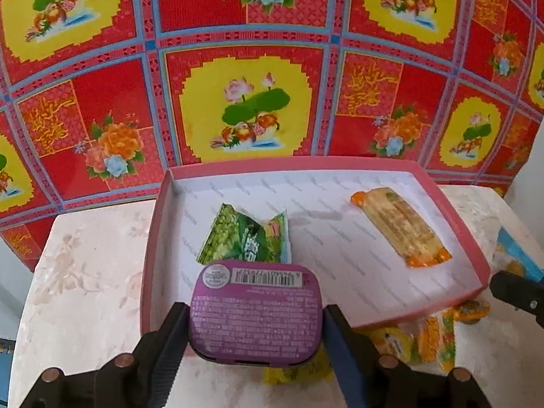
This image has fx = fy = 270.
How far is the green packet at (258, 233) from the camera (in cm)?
20.5
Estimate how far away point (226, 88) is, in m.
0.19
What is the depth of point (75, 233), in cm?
23.1
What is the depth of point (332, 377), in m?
0.15
